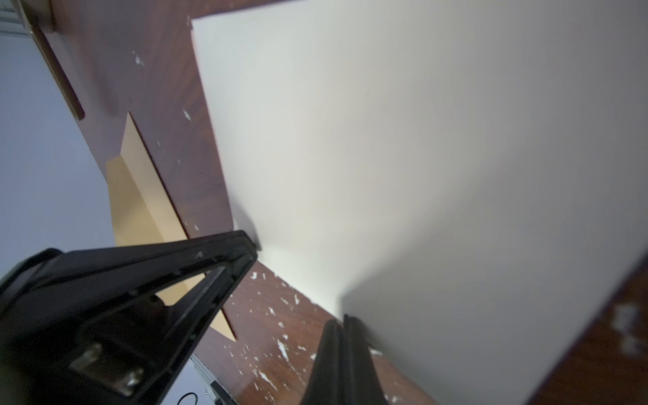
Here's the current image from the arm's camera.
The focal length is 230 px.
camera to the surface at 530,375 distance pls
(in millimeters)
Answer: 62 millimetres.
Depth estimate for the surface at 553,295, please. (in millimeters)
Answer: 53 millimetres.
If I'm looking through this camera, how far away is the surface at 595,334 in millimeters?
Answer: 51 millimetres.
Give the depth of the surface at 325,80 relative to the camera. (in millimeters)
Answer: 66 millimetres.
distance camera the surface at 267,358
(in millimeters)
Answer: 182 millimetres.
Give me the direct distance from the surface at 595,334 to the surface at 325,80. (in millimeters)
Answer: 88 millimetres.
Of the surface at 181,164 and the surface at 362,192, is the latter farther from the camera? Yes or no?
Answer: No.
